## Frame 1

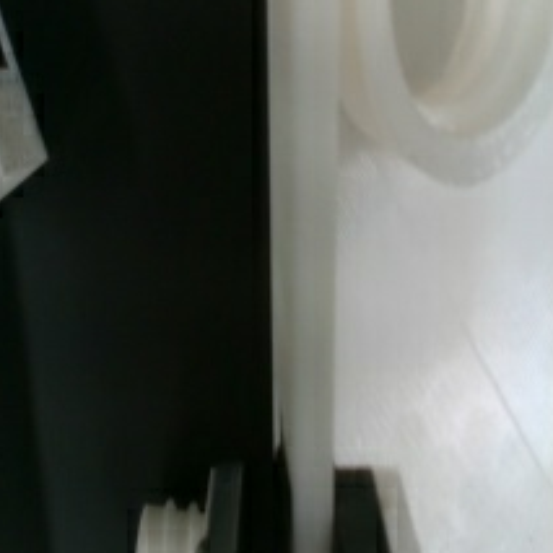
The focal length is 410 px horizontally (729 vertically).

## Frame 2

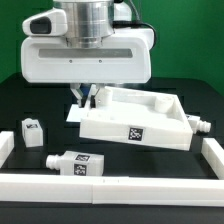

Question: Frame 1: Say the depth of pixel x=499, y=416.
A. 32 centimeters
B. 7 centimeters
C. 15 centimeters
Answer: C

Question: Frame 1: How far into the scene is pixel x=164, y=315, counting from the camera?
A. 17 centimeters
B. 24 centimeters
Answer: A

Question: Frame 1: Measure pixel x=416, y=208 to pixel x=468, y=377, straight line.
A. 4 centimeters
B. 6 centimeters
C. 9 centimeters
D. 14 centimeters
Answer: A

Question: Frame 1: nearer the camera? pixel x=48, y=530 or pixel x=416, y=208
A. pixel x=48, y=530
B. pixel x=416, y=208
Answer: B

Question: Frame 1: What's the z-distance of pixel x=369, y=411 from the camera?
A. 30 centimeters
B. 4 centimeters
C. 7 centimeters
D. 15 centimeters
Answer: D

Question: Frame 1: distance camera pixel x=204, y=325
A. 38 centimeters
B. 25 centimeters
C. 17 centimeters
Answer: C

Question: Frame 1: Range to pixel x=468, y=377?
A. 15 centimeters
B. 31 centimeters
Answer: A

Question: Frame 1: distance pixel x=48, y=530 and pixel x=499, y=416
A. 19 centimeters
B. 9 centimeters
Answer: A

